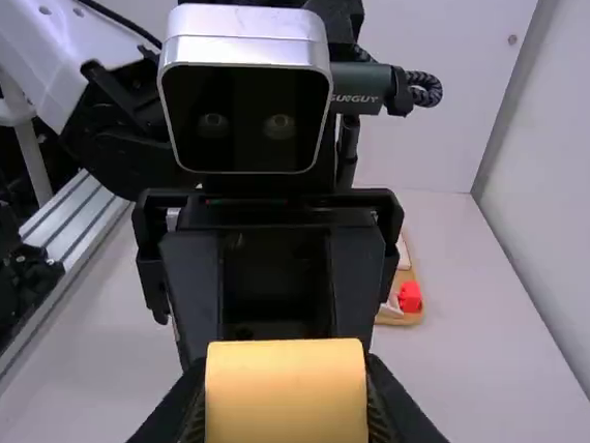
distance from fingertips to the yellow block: 18 mm
